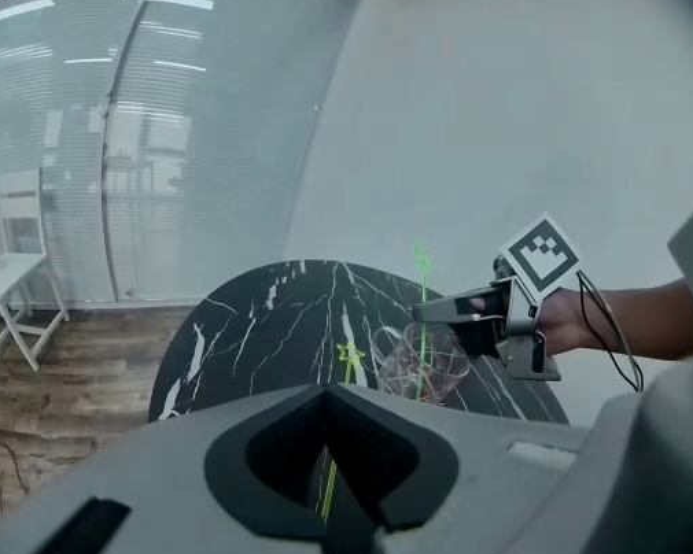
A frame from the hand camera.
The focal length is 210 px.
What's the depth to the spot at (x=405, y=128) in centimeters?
82.9
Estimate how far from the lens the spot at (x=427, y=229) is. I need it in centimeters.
82.0
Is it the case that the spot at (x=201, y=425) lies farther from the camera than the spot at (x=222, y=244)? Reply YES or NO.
NO
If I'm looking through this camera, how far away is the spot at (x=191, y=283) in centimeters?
110.8
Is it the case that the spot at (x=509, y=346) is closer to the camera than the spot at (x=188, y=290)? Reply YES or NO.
YES
